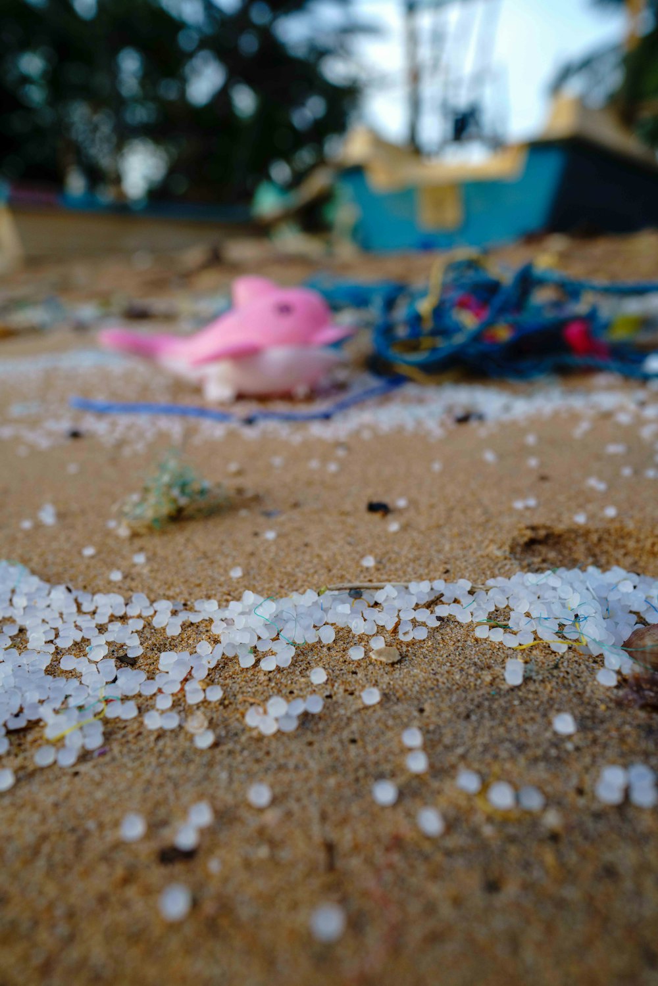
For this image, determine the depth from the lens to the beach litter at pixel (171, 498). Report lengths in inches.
The camera is 7 in from the beach litter at pixel (171, 498).
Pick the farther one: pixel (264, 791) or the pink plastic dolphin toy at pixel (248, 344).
The pink plastic dolphin toy at pixel (248, 344) is more distant.
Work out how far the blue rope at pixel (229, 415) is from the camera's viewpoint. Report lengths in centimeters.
26 cm.
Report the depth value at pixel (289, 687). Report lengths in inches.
Around 5 in.
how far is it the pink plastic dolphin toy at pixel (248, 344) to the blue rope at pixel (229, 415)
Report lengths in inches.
Approximately 1 in.
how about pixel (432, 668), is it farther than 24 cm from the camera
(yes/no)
No.
